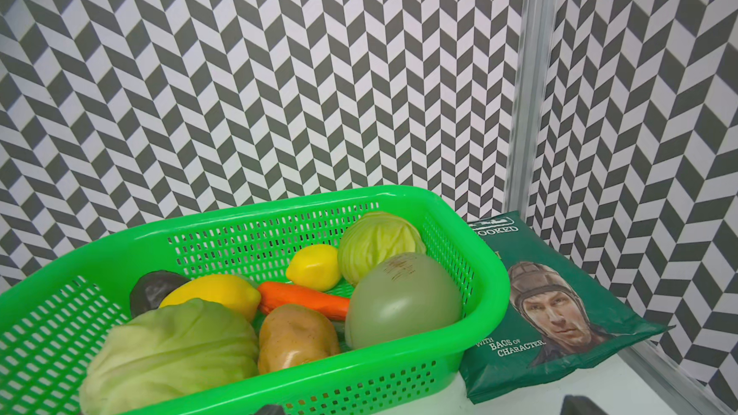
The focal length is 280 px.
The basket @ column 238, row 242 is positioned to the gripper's left.
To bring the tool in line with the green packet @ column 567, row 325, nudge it right.
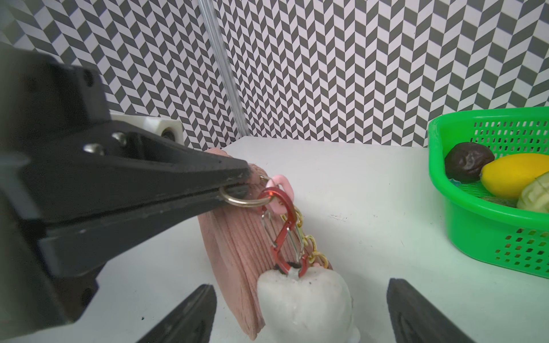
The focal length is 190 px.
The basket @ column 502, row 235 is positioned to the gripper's right.
